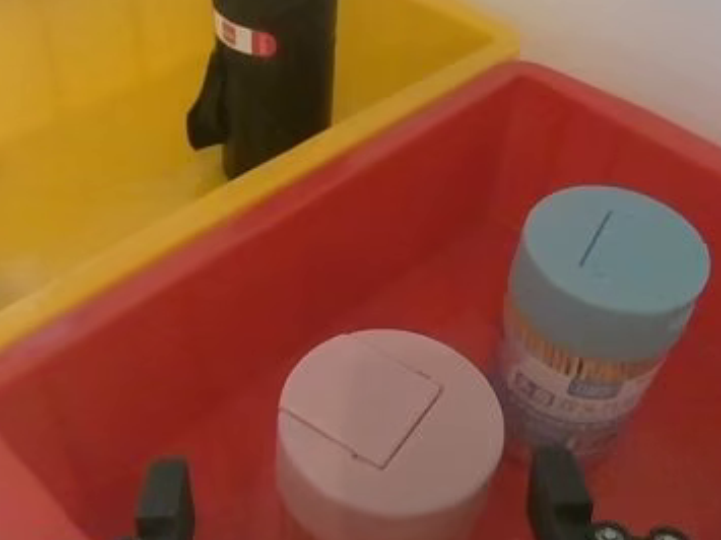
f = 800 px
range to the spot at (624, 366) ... 21.0cm.
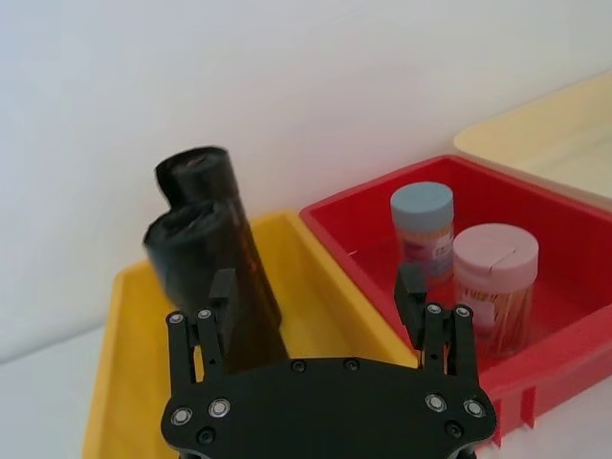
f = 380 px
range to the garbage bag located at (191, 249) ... 16.9cm.
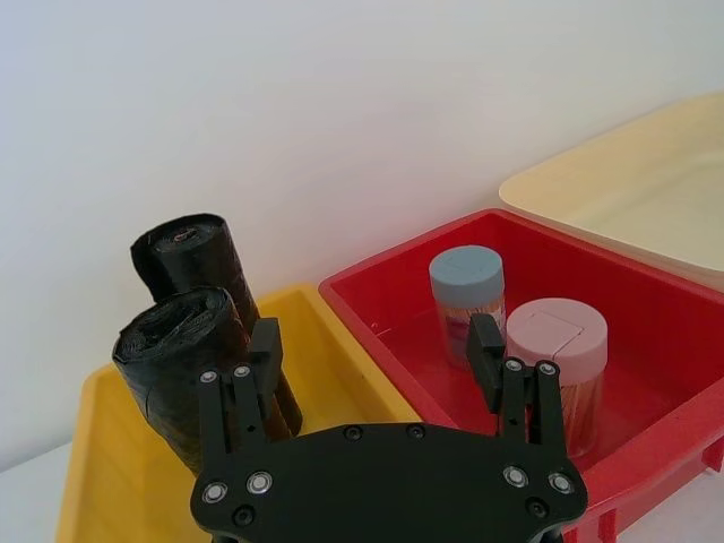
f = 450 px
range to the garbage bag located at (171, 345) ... 15.3cm.
